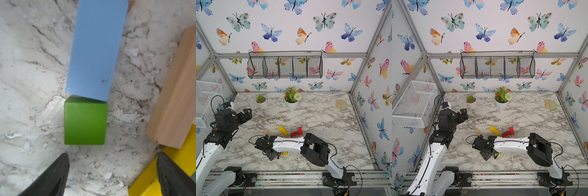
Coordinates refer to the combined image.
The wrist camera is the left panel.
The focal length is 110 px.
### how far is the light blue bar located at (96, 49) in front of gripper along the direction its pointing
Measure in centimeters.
Still 1.2cm.

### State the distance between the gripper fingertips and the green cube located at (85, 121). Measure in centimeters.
Around 4.3cm, I'd say.

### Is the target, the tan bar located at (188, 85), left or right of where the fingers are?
I'd say right.

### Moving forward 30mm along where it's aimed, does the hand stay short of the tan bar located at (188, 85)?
Nope

